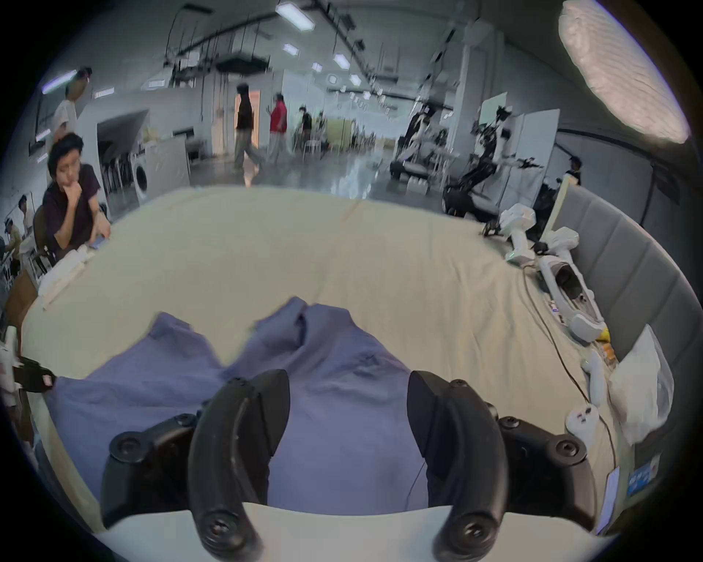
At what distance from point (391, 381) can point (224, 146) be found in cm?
803.8

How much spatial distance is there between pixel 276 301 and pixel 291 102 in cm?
723.9

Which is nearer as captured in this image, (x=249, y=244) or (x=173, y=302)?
(x=173, y=302)

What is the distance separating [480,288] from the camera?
402 millimetres

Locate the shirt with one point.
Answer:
(343, 381)

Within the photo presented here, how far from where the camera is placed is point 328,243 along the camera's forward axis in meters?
0.46

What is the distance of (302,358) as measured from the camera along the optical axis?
23.3cm

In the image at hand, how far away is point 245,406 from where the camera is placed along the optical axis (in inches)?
2.48

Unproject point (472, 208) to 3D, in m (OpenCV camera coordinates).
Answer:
(1.329, -0.810, 1.962)

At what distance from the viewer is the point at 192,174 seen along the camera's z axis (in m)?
3.60

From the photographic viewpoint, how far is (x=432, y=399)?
7.9 cm

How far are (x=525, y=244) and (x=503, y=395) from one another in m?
0.53

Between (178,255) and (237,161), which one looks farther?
(237,161)

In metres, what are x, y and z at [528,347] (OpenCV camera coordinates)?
(0.329, 0.122, 0.281)

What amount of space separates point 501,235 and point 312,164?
4.45 m

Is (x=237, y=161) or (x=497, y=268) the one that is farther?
(x=237, y=161)

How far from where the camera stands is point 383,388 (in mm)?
223

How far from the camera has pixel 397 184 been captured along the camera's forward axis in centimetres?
323.6
